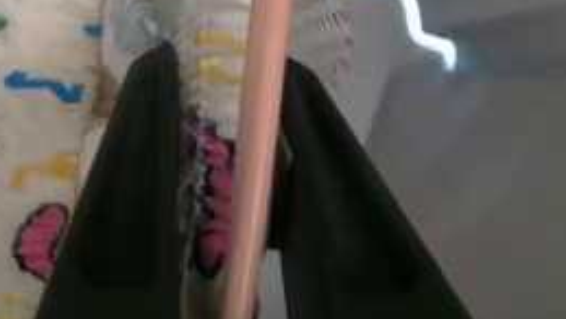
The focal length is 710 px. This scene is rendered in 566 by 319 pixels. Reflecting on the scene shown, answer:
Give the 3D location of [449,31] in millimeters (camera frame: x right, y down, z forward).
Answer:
(371, -294, 1669)

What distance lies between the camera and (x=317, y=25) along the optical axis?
91.2 cm

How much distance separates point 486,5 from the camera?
1.59 metres

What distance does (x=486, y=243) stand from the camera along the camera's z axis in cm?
135.1

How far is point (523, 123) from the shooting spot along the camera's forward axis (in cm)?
145.0

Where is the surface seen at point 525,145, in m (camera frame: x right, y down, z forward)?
(0.447, -0.031, 1.420)

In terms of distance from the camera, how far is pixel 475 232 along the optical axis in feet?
4.51

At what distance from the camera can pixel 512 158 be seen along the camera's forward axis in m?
1.42

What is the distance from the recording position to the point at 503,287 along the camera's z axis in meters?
1.29

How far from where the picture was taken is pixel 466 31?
1637 mm

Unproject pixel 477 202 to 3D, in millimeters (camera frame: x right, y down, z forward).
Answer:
(355, 76, 1408)

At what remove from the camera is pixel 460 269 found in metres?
1.35
